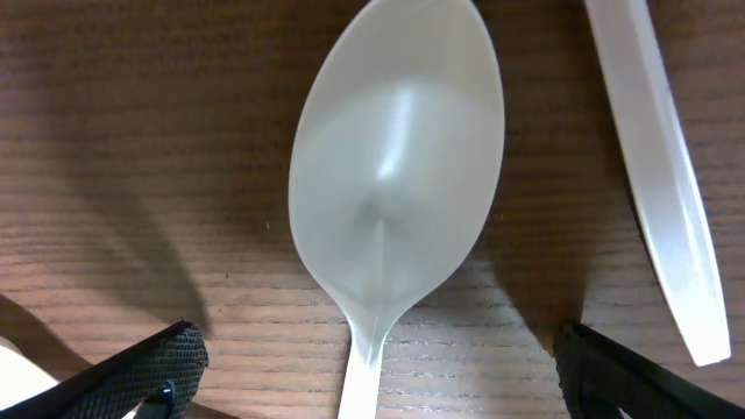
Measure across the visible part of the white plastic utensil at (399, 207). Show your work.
Real span ≈ 4.1 cm
Edge pixels: (289, 194), (484, 218)
Apparent span = √((484 - 289)² + (218 - 194)²) = 196 px
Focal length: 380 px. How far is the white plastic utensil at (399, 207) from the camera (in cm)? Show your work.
Distance from the camera = focal length × real span / apparent span = 380 × 4.1 / 196 = 7.9 cm
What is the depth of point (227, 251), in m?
0.09
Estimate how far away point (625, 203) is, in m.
0.08
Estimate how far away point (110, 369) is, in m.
0.07
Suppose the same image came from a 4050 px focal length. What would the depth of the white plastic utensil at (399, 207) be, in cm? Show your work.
Distance from the camera = focal length × real span / apparent span = 4050 × 4.1 / 196 = 84.7 cm
